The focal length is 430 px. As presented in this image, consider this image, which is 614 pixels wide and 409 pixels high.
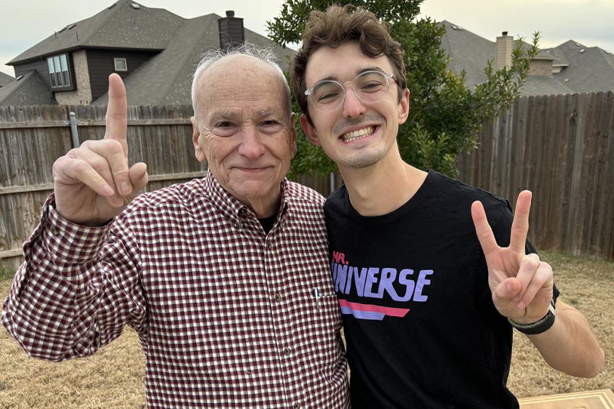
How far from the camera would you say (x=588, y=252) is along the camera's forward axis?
5852mm

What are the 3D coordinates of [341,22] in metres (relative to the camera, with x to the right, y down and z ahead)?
(0.13, -0.69, 1.63)

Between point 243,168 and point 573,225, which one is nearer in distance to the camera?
point 243,168

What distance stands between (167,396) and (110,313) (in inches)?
14.5

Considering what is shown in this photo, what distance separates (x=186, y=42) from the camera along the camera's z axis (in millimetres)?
15195

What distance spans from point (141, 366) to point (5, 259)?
339 centimetres

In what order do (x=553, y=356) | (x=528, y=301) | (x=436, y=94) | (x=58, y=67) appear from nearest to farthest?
(x=528, y=301)
(x=553, y=356)
(x=436, y=94)
(x=58, y=67)

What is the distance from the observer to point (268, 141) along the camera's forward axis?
1570 millimetres

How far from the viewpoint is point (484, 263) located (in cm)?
142

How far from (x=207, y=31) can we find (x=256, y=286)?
1531 centimetres

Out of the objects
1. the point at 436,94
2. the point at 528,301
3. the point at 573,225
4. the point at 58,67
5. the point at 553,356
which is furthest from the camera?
the point at 58,67

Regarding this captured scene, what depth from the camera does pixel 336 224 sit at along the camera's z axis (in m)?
1.79

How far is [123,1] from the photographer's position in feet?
54.5

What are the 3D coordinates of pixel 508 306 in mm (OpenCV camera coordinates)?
(567, 288, 1212)

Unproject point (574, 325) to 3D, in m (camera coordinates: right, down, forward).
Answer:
(0.88, 0.40, 1.41)

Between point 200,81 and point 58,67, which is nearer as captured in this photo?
point 200,81

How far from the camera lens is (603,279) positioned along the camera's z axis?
202 inches

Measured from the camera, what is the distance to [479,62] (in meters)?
16.2

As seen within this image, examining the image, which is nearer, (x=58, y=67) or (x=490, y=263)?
(x=490, y=263)

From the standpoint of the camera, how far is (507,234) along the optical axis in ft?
4.65

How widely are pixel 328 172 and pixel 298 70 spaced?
6.04ft

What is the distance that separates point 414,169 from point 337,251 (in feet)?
1.48

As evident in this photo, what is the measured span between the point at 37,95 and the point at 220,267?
1994cm
